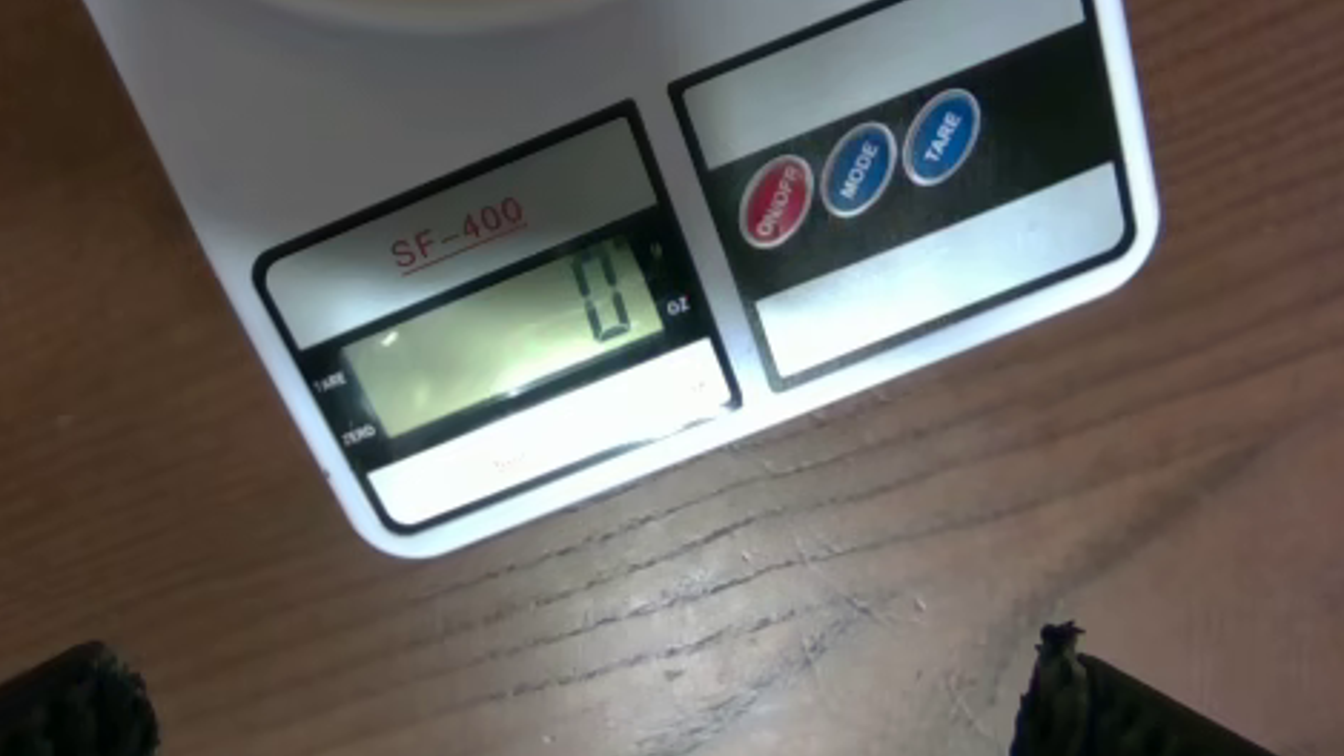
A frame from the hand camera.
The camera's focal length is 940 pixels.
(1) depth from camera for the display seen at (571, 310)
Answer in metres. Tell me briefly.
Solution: In camera coordinates, the display seen at (571, 310) has a depth of 0.157 metres.
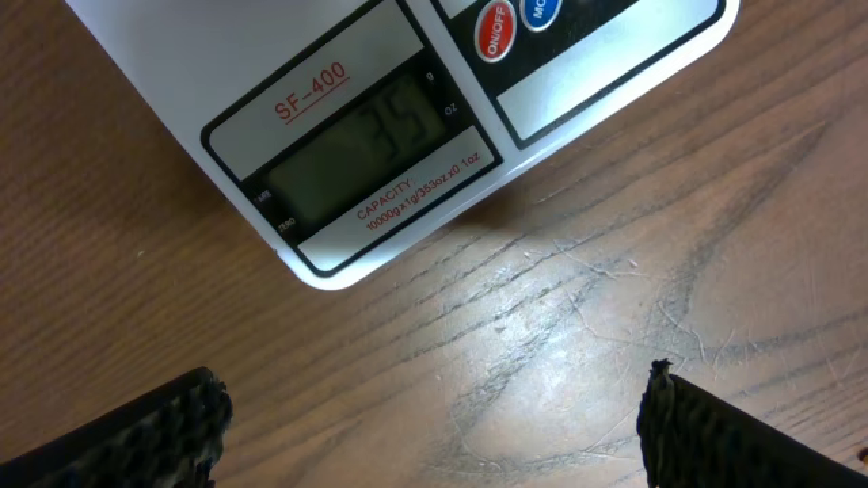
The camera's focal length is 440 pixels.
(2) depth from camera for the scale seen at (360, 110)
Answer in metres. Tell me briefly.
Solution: In camera coordinates, the scale seen at (360, 110) has a depth of 0.122 metres.
